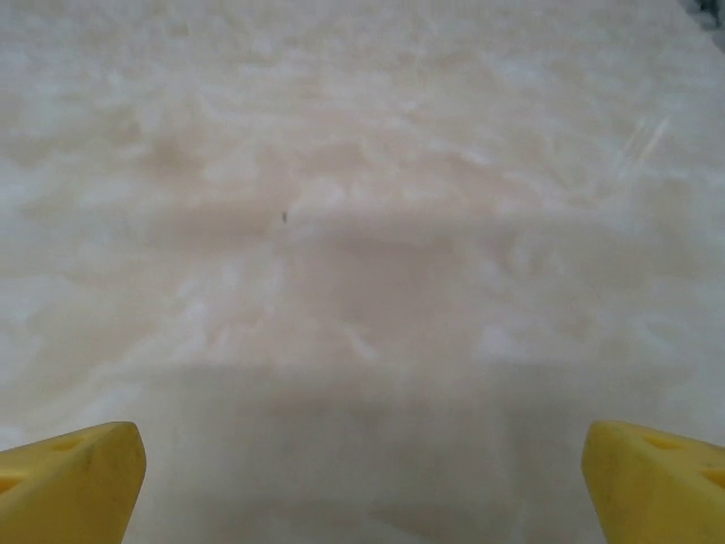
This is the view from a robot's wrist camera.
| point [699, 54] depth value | 295mm. |
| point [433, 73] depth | 277mm. |
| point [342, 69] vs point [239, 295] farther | Point [342, 69]. |
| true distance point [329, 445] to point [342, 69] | 229mm. |
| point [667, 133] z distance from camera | 241mm. |
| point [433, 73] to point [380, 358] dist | 199mm. |
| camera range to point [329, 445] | 141mm. |
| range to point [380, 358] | 159mm. |
